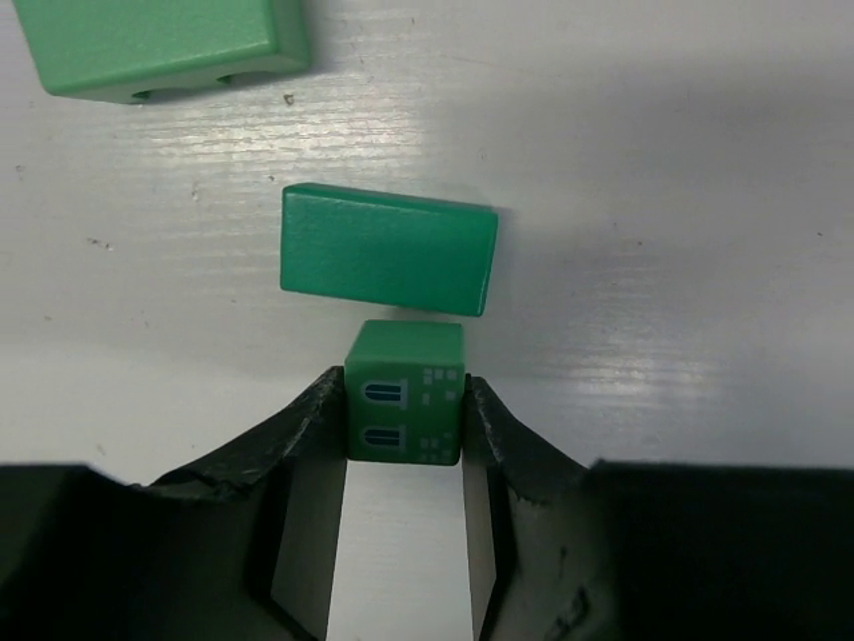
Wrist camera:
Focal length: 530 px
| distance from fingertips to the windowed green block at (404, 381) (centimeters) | 2.0 |
